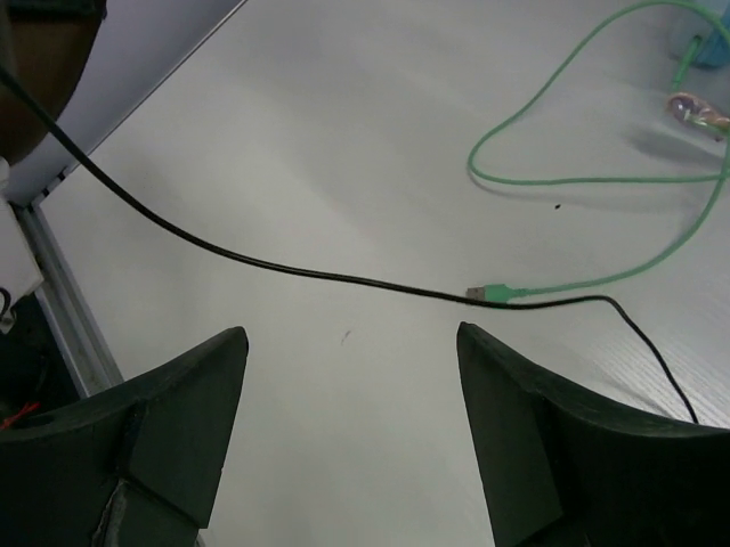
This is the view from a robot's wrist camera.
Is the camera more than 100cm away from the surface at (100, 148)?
nope
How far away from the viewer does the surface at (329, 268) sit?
38.4cm
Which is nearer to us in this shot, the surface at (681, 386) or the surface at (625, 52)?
the surface at (681, 386)
